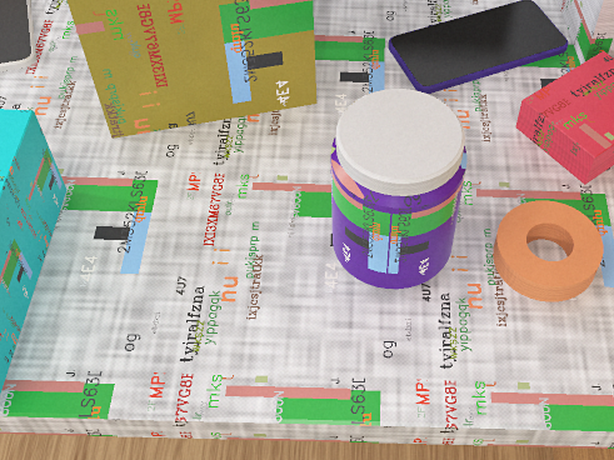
1. i need the depth for the box at (594, 116)
approx. 60.9 centimetres
2. For this image, is the spot at (373, 231) less than 70 centimetres away from the camera?
yes
3. Depth reading at the spot at (470, 19)?
approx. 71.2 centimetres
4. Let me know the depth of the spot at (239, 21).
approx. 59.0 centimetres
5. Report the depth value at the spot at (111, 158).
approx. 64.1 centimetres
6. How far into the scene is the spot at (582, 261), counting from the camera?
approx. 54.7 centimetres
7. Estimate depth: the spot at (5, 444).
approx. 118.0 centimetres
